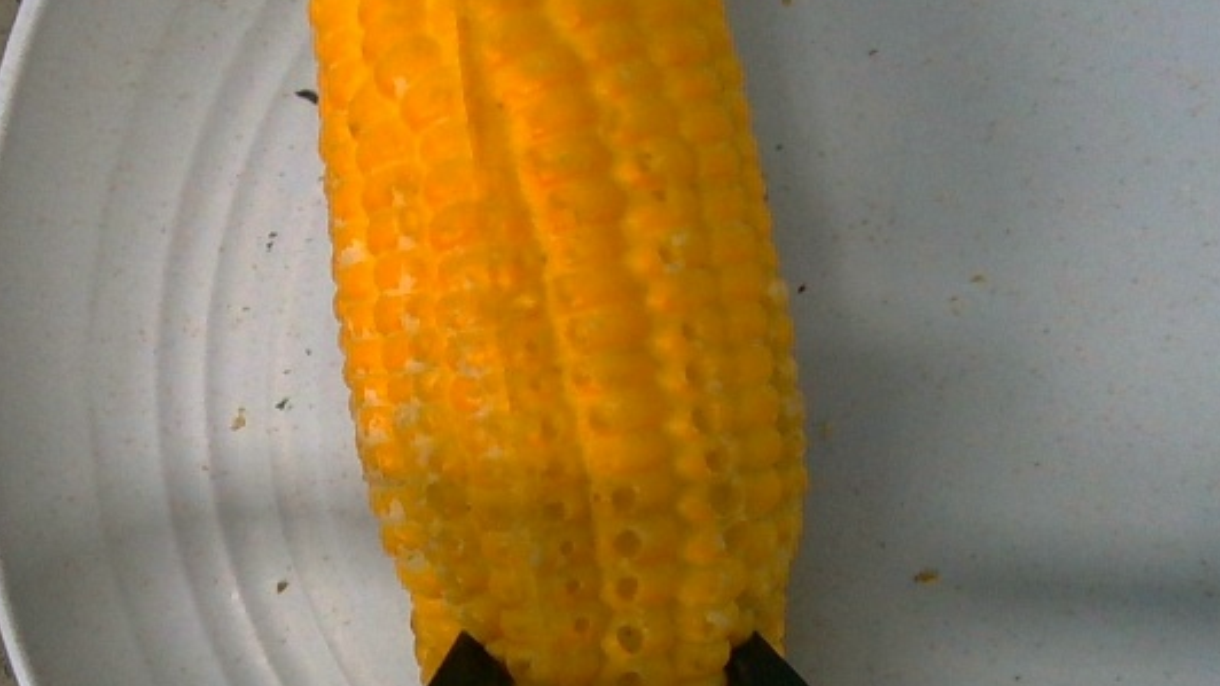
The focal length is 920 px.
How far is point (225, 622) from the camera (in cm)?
13.4
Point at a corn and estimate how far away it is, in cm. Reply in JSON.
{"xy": [560, 301], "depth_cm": 7.9}
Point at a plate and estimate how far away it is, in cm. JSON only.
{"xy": [989, 49], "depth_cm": 10.9}
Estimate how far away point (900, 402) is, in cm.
11.7
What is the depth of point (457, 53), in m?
0.079
